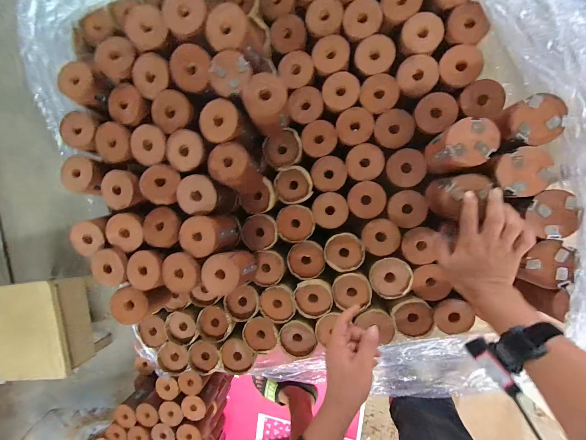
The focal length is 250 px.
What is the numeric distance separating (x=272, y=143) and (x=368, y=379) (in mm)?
466

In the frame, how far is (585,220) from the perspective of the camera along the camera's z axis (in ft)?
1.217

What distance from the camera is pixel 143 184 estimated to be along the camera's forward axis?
489 millimetres

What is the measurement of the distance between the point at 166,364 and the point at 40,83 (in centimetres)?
69.7

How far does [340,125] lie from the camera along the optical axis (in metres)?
0.539

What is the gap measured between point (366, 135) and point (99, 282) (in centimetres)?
66.1

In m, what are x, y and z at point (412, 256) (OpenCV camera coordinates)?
(0.247, 0.074, 0.510)

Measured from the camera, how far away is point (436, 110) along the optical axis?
49.8 centimetres

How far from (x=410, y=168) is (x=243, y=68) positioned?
0.382 meters

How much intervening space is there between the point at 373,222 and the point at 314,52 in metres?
0.391

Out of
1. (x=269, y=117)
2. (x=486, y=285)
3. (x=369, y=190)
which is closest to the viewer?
(x=486, y=285)

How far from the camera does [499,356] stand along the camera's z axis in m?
0.331

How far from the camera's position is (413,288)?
0.525m

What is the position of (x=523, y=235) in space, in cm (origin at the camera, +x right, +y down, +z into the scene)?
(34.3, 2.3, 36.7)

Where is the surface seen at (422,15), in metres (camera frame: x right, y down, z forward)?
(0.255, -0.402, 0.486)

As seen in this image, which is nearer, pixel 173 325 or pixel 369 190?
pixel 369 190

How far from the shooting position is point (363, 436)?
939 mm

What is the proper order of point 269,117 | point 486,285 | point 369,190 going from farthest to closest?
point 369,190, point 269,117, point 486,285

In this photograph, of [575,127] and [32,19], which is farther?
[32,19]

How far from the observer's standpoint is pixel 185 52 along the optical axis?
44.7cm

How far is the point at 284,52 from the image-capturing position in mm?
542

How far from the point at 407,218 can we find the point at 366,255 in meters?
0.116
